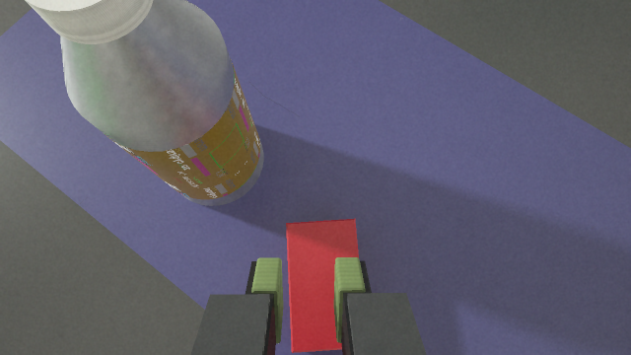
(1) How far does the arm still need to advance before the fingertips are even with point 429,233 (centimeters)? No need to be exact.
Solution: around 6 cm
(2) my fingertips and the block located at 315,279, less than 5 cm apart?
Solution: yep
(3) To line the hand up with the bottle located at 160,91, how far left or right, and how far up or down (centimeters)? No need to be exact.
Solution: left 5 cm, up 8 cm
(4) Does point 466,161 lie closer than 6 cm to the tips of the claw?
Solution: nope
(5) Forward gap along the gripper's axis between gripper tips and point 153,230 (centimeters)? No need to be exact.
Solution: around 7 cm
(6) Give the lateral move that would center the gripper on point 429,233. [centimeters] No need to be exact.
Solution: right 7 cm
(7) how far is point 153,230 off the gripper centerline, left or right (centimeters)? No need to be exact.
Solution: left 9 cm
